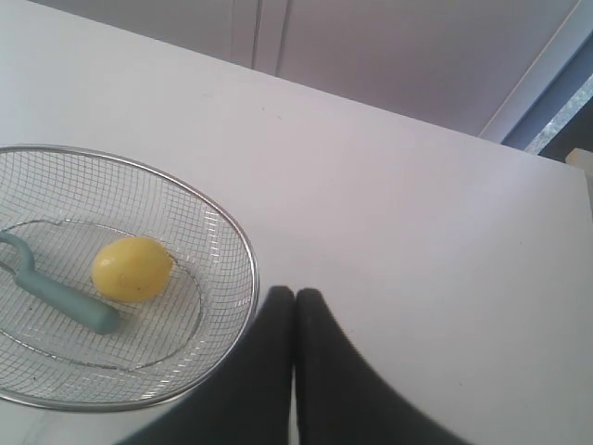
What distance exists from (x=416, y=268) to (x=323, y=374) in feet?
1.44

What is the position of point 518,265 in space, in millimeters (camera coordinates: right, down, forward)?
(250, 71, 515)

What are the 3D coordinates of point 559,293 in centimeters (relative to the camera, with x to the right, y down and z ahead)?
(28.7, 10.0, 50.1)

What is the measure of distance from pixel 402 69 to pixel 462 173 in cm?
45.0

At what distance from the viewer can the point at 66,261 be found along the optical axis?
0.45 meters

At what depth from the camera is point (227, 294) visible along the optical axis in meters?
0.44

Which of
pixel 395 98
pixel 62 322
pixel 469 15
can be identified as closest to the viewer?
pixel 62 322

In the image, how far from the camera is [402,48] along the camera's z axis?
3.046 ft

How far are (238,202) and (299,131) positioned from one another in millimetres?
141

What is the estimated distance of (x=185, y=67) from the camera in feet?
2.09

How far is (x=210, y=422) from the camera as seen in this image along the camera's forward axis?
6.5 centimetres

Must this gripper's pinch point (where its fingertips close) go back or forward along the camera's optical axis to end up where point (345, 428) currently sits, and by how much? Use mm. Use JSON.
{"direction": "back", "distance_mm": 60}

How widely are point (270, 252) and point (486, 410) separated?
0.25 metres

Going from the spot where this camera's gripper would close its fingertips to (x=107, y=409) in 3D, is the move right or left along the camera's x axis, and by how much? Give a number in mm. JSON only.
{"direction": "left", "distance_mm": 131}

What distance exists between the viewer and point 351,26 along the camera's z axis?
0.91m

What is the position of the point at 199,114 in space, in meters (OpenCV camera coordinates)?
(-0.122, -0.112, 0.587)

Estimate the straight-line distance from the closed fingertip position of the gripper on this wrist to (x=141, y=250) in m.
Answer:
0.31

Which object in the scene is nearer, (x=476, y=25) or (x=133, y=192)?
(x=133, y=192)

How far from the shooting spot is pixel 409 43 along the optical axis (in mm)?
917

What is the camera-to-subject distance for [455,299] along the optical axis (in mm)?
480

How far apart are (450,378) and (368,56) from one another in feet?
2.31

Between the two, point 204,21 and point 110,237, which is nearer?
point 110,237

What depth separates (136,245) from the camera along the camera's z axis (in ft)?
1.33

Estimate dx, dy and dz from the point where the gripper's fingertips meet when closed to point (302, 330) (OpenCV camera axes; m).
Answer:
(0.002, -0.006, -0.027)

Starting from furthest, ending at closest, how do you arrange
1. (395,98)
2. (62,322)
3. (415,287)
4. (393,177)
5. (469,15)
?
(395,98), (469,15), (393,177), (415,287), (62,322)

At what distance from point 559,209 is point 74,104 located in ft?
2.01

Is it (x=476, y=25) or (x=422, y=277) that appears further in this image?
(x=476, y=25)
